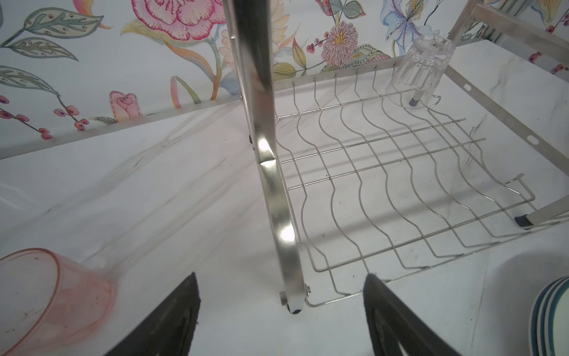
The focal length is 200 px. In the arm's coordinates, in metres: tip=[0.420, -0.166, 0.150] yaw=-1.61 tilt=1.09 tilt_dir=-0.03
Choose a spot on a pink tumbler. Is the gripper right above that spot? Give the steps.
Pink tumbler: at (56, 298)
Where the gripper would land: (280, 309)
Offset right in the image: about -0.170 m
Offset up in the image: about 0.004 m
Image right, in the arm's axes = (cos(yaw), sin(yaw)) = (cos(-1.61), sin(-1.61)) = (-0.039, -0.999)
Image up, in the arm's axes = (-sin(yaw), cos(yaw)) = (0.999, -0.039)
Move = offset right * image right + offset up * image up = -0.170 * (-0.039, -0.999) + 0.004 * (0.999, -0.039) = (0.011, 0.170) m
Target = tip + move = (0.420, -0.166) + (0.011, 0.170) = (0.431, 0.004) m
Length of the move = sqrt(0.011^2 + 0.170^2) = 0.170 m
Lined up (within 0.02 m)? 0.170 >= 0.02, so no
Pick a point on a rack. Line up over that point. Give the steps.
Rack: at (356, 156)
Where the gripper would land: (280, 309)
Offset right in the image: about 0.120 m
Offset up in the image: about 0.187 m
Image right, in the arm's axes = (cos(yaw), sin(yaw)) = (cos(-1.61), sin(-1.61)) = (-0.039, -0.999)
Image up, in the arm's axes = (-sin(yaw), cos(yaw)) = (0.999, -0.039)
Move = offset right * image right + offset up * image up = 0.120 * (-0.039, -0.999) + 0.187 * (0.999, -0.039) = (0.182, -0.127) m
Target = tip + move = (0.420, -0.166) + (0.182, -0.127) = (0.602, -0.293) m
Length of the move = sqrt(0.182^2 + (-0.127)^2) = 0.222 m
Lined up before moving (within 0.02 m)? 0.222 >= 0.02, so no
